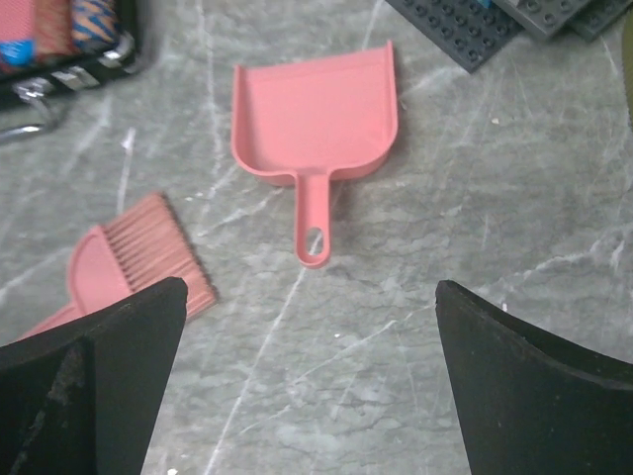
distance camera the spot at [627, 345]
30.1 cm
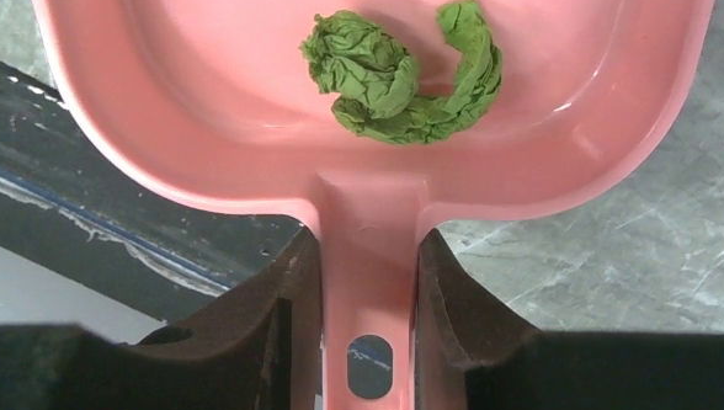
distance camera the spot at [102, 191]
26.8 cm
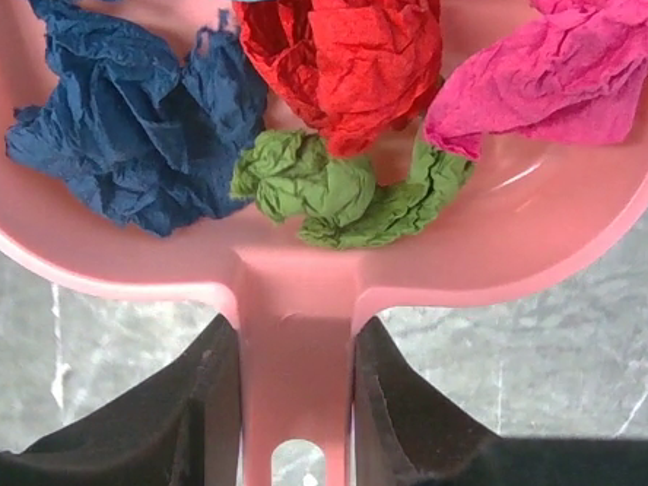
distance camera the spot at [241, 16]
10.8 cm
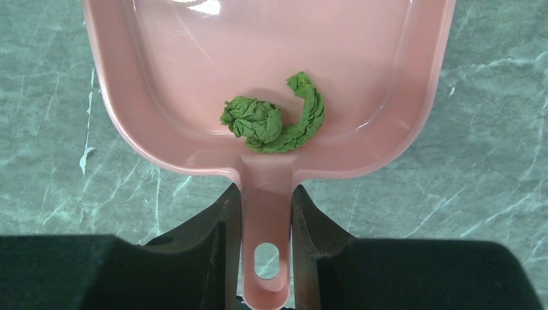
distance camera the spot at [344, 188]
29.1 cm
